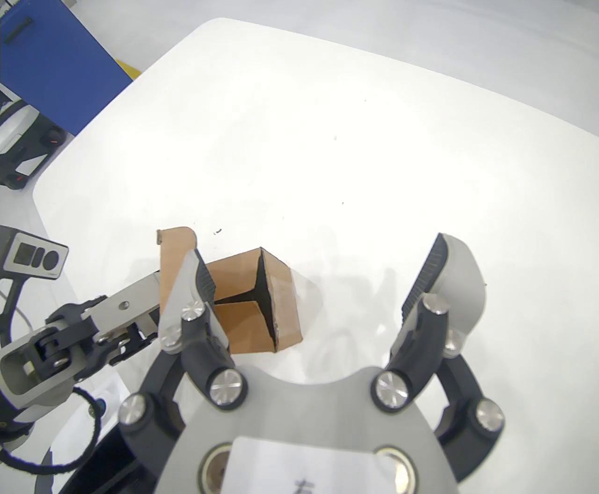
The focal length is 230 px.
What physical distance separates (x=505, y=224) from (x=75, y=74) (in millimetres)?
1576

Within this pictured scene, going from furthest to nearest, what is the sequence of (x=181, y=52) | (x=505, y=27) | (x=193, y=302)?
(x=505, y=27)
(x=181, y=52)
(x=193, y=302)

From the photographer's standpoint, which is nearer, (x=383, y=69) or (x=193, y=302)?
(x=193, y=302)

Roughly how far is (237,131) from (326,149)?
15.8 centimetres

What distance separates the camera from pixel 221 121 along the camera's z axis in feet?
1.240

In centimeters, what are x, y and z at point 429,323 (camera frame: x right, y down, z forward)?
(3.9, 2.8, 7.1)

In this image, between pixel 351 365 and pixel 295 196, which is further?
pixel 295 196

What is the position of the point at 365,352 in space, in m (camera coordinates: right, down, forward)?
(0.057, 0.114, 0.217)

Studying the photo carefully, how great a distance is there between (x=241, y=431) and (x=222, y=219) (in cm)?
28.2

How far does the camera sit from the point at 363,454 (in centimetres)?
4.5

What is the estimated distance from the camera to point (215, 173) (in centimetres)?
33.7

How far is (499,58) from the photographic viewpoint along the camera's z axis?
3.842 ft

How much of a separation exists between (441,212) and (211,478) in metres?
0.281

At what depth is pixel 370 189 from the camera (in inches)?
10.98

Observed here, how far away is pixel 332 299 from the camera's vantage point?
0.791ft

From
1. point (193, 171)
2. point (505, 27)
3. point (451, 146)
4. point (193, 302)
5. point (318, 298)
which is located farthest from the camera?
point (505, 27)

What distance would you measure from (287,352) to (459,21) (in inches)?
81.82

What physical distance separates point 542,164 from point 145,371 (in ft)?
1.716

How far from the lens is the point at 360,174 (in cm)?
28.9

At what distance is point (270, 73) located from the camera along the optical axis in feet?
1.312

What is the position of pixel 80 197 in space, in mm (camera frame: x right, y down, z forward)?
(-423, -71, 386)

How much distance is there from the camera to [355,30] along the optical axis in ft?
4.828
